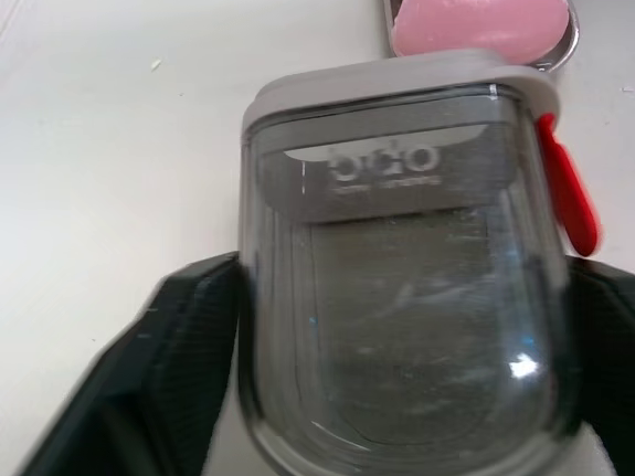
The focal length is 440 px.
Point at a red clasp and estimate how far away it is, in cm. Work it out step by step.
Pixel: (573, 198)
Endpoints: (535, 126), (593, 251)
Apparent size = √((593 − 535)² + (251 − 126)²) = 138 px
Real size ≈ 3.0 cm
Depth = focal length × real size ÷ apparent size = 440 × 3.0 ÷ 138 = 9.6 cm
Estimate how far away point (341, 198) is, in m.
0.09
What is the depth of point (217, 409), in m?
0.08
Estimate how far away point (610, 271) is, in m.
0.08
